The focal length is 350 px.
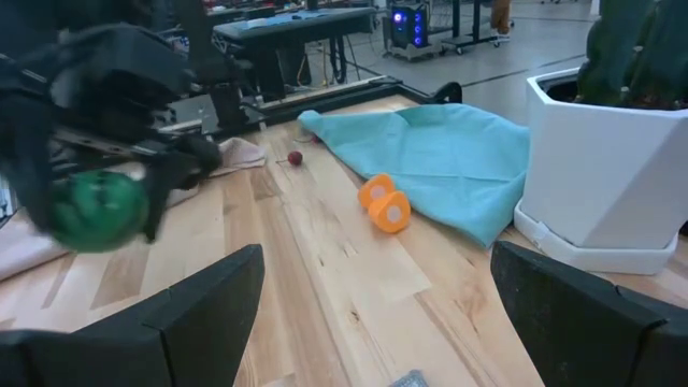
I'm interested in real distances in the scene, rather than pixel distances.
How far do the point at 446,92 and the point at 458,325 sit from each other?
19.94 inches

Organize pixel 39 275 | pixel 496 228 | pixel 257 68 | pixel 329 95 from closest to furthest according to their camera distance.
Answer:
pixel 496 228, pixel 39 275, pixel 329 95, pixel 257 68

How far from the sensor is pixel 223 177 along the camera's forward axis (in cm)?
54.9

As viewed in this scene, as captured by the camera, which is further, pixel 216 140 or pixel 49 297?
pixel 216 140

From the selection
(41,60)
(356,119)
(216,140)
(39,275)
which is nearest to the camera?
(41,60)

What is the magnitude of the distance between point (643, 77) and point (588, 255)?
137 mm

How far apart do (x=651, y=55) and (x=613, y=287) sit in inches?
9.62

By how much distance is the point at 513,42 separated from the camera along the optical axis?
4874 millimetres

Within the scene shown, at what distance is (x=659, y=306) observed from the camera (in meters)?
0.064

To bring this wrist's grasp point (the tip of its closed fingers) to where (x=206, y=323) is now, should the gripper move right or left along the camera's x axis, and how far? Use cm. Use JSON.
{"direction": "left", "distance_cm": 3.9}

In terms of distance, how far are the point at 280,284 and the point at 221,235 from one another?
0.404 feet

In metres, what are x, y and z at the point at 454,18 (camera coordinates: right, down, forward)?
(1.528, -2.473, 4.848)

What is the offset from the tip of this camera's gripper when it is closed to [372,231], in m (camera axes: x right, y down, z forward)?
(0.019, 0.021, 0.271)

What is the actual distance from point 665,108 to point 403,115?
1.245 ft

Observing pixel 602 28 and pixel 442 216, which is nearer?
pixel 602 28

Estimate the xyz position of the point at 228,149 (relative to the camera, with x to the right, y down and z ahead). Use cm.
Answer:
(-18.6, -7.2, 55.5)

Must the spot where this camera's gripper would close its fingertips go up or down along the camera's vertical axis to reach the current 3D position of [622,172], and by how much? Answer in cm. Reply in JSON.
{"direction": "up", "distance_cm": 3.4}

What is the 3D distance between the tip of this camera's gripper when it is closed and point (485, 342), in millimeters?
191

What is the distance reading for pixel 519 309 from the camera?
3.63 inches

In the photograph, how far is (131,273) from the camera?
1.235ft

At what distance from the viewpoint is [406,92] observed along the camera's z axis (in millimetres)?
762

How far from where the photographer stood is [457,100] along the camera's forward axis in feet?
2.230

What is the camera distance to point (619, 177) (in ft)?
0.783

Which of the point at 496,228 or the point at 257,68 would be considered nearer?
the point at 496,228

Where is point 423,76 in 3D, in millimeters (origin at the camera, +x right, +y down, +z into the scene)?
(894, -1361, 3993)

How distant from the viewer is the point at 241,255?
9.6 centimetres

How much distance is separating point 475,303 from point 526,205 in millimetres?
108
